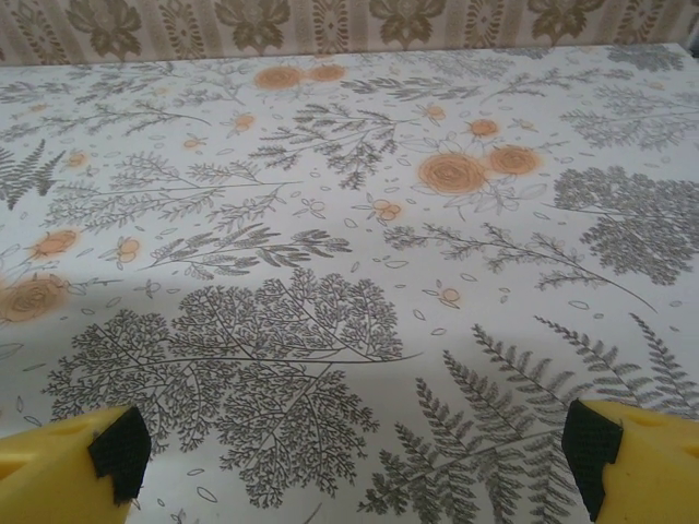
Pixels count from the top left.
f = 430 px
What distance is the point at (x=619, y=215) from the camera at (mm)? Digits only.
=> 234
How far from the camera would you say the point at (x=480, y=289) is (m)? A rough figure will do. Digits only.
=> 0.21
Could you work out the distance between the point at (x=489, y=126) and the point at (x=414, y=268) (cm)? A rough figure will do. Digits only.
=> 14
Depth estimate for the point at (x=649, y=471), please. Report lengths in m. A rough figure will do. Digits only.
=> 0.07
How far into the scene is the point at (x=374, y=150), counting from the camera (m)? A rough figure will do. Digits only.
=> 0.28
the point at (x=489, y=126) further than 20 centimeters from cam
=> yes
